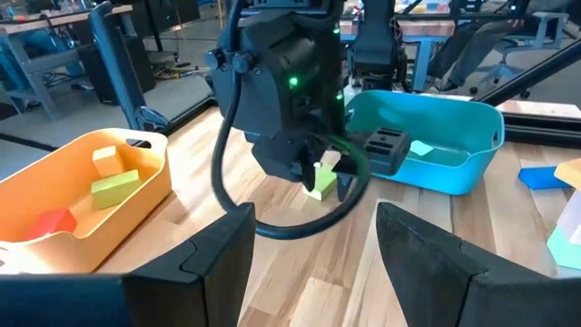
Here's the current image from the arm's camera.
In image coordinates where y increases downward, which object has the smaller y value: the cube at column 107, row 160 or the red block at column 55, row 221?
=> the cube
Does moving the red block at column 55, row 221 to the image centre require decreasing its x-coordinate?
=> no
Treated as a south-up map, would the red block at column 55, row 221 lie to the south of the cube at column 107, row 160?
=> no
